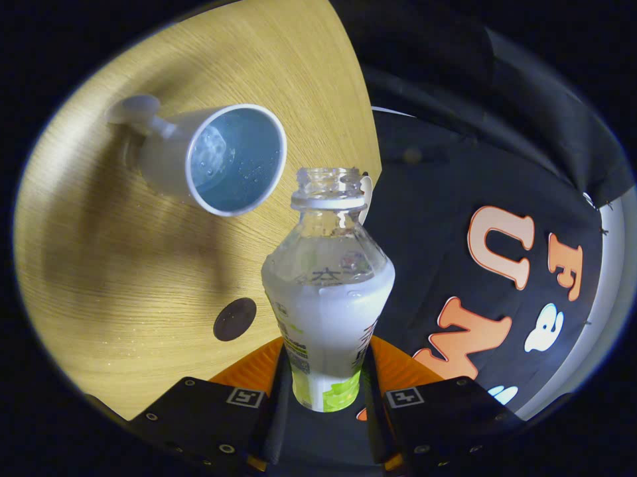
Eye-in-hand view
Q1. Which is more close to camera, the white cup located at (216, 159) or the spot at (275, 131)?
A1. the spot at (275, 131)

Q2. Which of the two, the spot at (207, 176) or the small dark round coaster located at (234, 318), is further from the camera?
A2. the small dark round coaster located at (234, 318)

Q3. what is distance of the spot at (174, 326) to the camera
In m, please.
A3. 0.218 m

